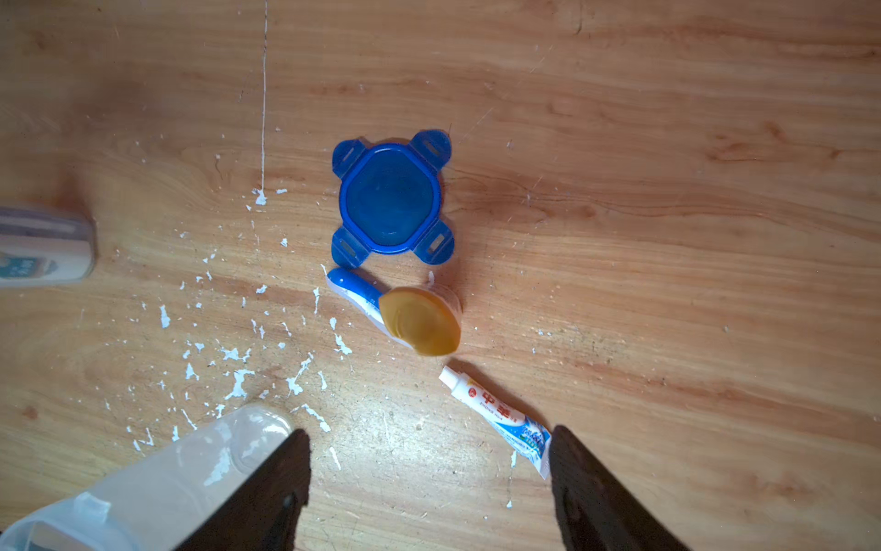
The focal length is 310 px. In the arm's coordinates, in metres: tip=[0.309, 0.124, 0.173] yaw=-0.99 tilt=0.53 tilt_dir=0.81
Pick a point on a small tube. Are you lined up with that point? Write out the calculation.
Small tube: pixel (496, 414)
Spot straight below the gripper: (457, 347)
Gap right in the picture ≈ 0.030 m
Gap up in the picture ≈ -0.042 m
Picture right, in the arm's axes = (cos(yaw), sin(yaw)) = (cos(-0.99), sin(-0.99)) = (0.549, -0.836)
Picture up, in the arm's axes = (-sin(yaw), cos(yaw)) = (0.836, 0.549)
Move = gap right * picture right + gap up * picture up = 0.030 * (0.549, -0.836) + (-0.042) * (0.836, 0.549) = (-0.019, -0.048) m
Target = tip + move = (0.309, 0.124) + (-0.019, -0.048) = (0.290, 0.076) m
Length of the move = sqrt((-0.019)^2 + (-0.048)^2) = 0.052 m
Lined up (within 0.02 m)? 0.052 >= 0.02, so no
